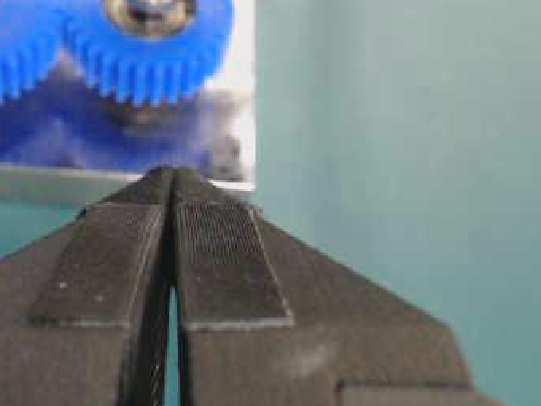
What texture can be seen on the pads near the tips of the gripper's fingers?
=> The pads have fine parallel ridges running along them.
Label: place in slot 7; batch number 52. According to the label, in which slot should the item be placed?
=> The item should be placed in slot 7.
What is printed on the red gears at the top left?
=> The gears are blue, not red, and no print is visible.
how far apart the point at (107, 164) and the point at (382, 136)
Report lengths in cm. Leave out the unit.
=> 10
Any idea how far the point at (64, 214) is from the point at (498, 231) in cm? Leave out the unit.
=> 15
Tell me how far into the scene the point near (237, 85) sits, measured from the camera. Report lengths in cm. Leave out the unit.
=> 35
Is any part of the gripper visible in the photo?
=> Yes, its two fingers are.
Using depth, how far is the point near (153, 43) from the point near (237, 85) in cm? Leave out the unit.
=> 5
